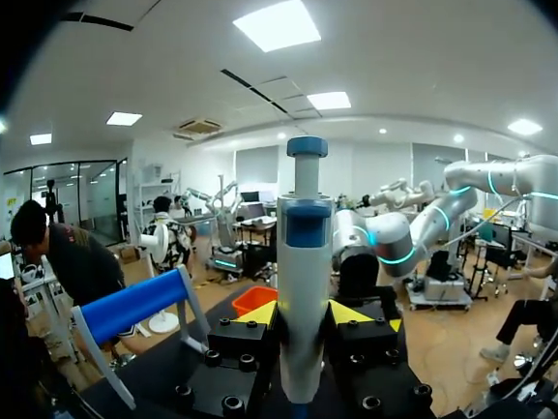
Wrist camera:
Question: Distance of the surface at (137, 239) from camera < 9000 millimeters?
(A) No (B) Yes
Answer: B

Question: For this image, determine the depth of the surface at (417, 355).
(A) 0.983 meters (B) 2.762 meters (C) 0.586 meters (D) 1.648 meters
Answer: A

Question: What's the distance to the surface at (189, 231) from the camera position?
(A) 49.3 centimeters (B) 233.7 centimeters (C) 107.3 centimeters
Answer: B

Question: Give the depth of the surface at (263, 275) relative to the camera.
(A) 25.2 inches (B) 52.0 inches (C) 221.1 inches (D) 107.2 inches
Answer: D

